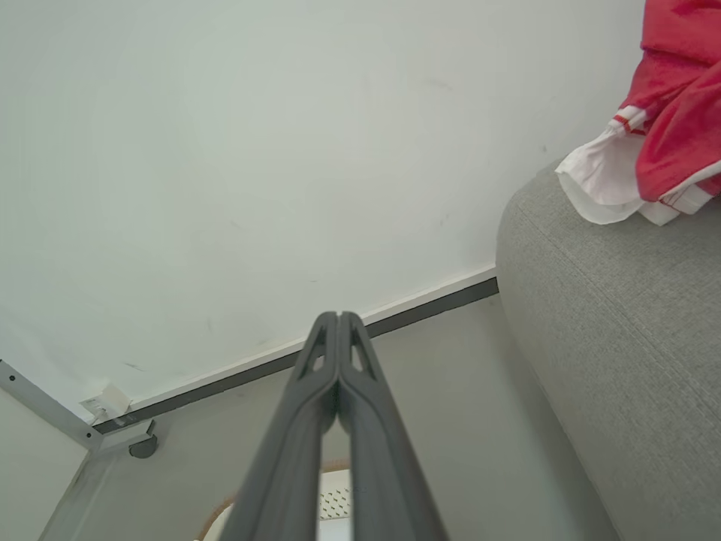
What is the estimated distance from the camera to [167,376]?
0.903m

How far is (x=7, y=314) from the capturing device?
79.7 cm

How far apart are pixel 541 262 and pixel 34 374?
1.212m

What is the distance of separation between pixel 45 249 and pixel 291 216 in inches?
20.73

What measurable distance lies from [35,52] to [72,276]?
0.424 m

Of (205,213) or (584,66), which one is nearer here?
(584,66)

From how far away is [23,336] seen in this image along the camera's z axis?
2.721ft

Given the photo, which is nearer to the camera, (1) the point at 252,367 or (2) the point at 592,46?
(2) the point at 592,46

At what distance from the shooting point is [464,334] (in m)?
0.738

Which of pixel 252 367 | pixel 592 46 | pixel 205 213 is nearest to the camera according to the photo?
pixel 592 46

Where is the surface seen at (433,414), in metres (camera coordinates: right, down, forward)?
(0.125, 0.249, 0.620)

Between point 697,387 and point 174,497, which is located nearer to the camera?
point 697,387

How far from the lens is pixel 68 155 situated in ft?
2.053

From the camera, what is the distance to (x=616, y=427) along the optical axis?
0.780 ft

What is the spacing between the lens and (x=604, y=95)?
596mm

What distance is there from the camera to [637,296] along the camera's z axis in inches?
9.65

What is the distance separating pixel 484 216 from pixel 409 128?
8.40 inches

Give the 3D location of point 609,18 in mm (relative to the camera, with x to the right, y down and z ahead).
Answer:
(354, -360, 544)

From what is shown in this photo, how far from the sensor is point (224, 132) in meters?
0.615

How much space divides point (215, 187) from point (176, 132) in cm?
10.5

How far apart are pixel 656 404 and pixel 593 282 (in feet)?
0.322

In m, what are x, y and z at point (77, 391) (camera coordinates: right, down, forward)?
(-0.782, 0.330, 0.930)

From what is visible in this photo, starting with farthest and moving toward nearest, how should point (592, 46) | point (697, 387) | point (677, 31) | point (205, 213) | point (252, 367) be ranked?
point (252, 367)
point (205, 213)
point (592, 46)
point (677, 31)
point (697, 387)
